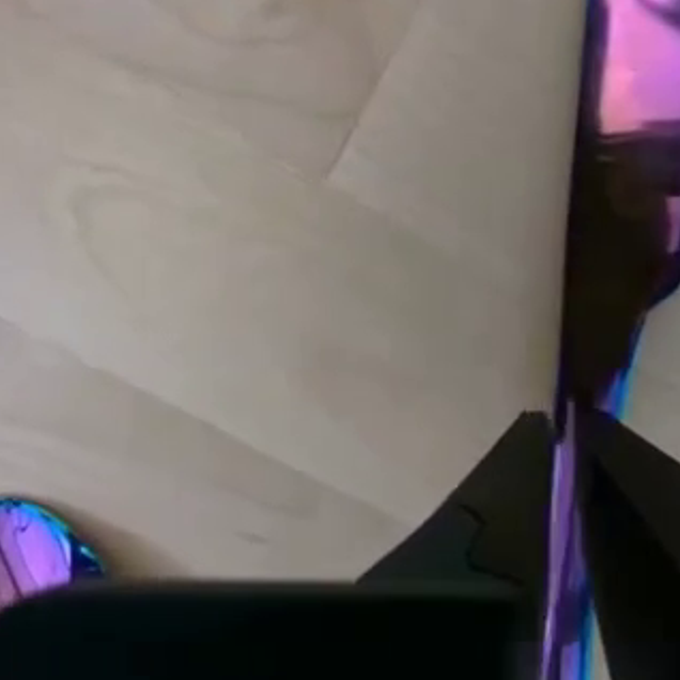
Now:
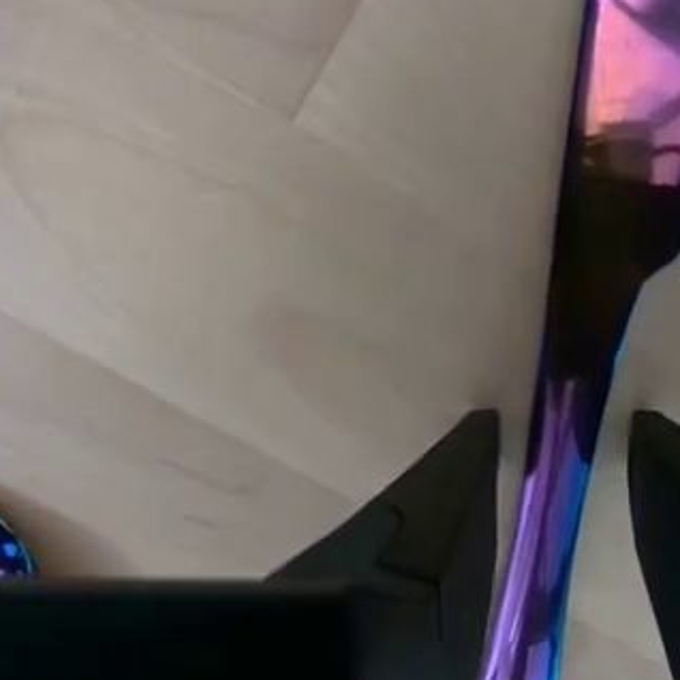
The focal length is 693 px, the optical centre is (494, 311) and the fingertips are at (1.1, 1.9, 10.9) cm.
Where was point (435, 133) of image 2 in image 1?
[452, 186]
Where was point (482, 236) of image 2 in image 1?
[498, 274]
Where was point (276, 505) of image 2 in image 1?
[324, 522]
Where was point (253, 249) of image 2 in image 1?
[294, 296]
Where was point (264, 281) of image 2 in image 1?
[304, 324]
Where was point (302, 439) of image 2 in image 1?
[343, 463]
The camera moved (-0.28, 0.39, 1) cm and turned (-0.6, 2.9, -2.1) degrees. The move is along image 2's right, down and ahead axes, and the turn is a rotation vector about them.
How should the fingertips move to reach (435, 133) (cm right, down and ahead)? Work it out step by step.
Same point in image 1: (452, 186)
Lens distortion: small
Corrected for the turn = (452, 186) rotated by (0.6, -2.9, 2.1) degrees = (421, 176)
Shift in y = 176 - 133 = 43 px
Pixels from centre = 176 - 311 = -135 px
Depth = (focal length * move down - pixels from centre * move ahead) / shift = (693 * 0.39 - (-135) * 1) / 43 = (270.27 - (-135)) / 43 = 405.27 / 43 = 9.4 cm
Right of the camera = (x - centre x) * depth / focal length = (435 - 494) * 9.4 / 693 = -0.8 cm
Down from the camera = (y - centre y) * depth / focal length = (133 - 311) * 9.4 / 693 = -2.4 cm
Offset = (right, down, depth) - fingertips = (-0.8, -2.4, 9.4) - (1.1, 1.9, 10.9) = (-1.9, -4.3, -1.5) cm
If I closed now, would that point be between the fingertips? no
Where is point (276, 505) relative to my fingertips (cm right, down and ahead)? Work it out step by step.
Same point in image 1: (324, 522)
Lens distortion: small
Corrected for the turn = (324, 522) rotated by (0.6, -2.9, 2.1) degrees = (279, 510)
Shift in y = 510 - 505 = 5 px, too small to triangulate
Depth ≈ 11.0 cm
Right of the camera = (x - centre x) * depth / focal length = (276 - 494) * 11.0 / 693 = -3.5 cm
Down from the camera = (y - centre y) * depth / focal length = (505 - 311) * 11.0 / 693 = 3.1 cm
Offset = (right, down, depth) - fingertips = (-3.5, 3.1, 11.0) - (1.1, 1.9, 10.9) = (-4.6, 1.2, 0.1) cm
If I closed now, would that point be between the fingertips? maybe
